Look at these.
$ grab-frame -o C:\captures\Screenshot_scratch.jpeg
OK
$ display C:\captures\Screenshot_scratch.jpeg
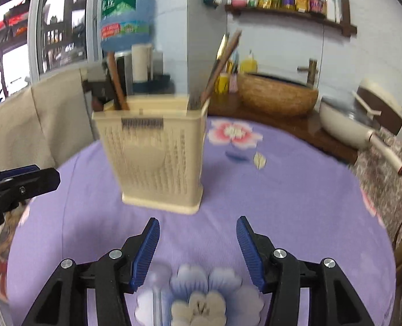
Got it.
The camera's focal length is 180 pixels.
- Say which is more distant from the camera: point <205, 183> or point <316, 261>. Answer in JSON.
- {"value": "point <205, 183>"}
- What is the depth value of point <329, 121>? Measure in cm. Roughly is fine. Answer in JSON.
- {"value_cm": 50}
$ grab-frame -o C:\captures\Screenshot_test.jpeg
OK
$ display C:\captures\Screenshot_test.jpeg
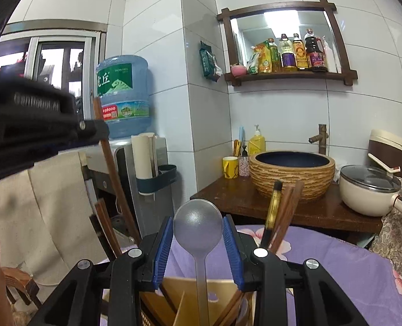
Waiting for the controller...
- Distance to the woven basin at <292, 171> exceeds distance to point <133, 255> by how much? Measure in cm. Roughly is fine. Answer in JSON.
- {"value_cm": 45}
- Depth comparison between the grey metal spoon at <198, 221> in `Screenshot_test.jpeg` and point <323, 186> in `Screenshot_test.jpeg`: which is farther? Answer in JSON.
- {"value": "point <323, 186> in `Screenshot_test.jpeg`"}
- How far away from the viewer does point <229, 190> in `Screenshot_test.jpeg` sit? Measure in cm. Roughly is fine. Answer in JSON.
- {"value_cm": 78}
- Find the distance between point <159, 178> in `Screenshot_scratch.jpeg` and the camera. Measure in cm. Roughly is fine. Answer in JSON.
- {"value_cm": 23}
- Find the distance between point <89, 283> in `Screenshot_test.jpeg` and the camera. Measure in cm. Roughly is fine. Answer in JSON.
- {"value_cm": 5}
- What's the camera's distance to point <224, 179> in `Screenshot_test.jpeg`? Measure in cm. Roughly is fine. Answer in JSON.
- {"value_cm": 93}
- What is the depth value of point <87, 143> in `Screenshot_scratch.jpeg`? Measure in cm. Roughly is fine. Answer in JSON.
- {"value_cm": 91}
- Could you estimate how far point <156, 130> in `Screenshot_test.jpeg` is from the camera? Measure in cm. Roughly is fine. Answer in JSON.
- {"value_cm": 86}
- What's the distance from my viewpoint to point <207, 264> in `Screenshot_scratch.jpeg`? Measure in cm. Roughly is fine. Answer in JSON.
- {"value_cm": 19}
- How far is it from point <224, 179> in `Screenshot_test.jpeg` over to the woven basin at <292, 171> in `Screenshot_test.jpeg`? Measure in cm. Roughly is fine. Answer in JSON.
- {"value_cm": 44}
